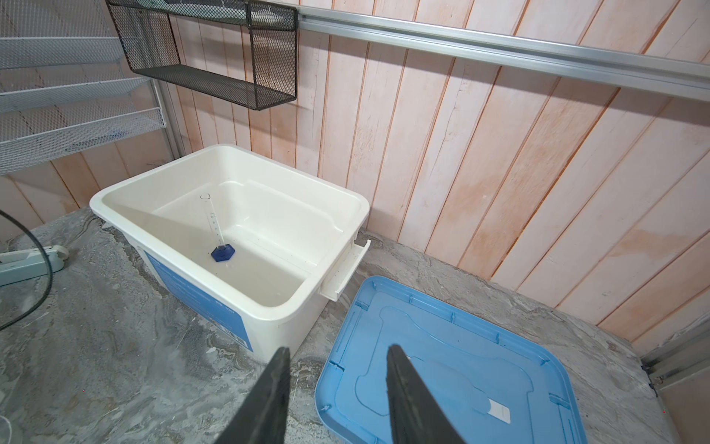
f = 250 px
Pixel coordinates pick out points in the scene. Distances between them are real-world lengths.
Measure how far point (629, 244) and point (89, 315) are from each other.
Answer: ~84.9 cm
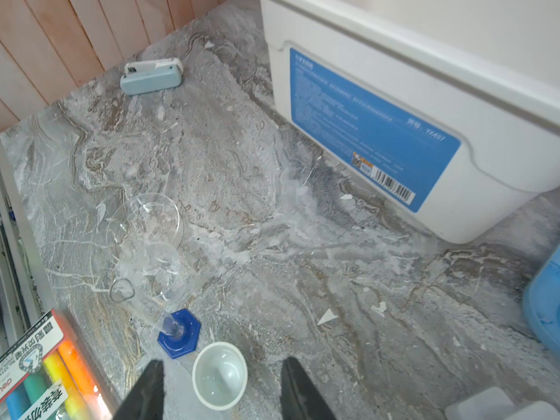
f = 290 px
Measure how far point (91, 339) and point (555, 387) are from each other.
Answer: ~39.9 cm
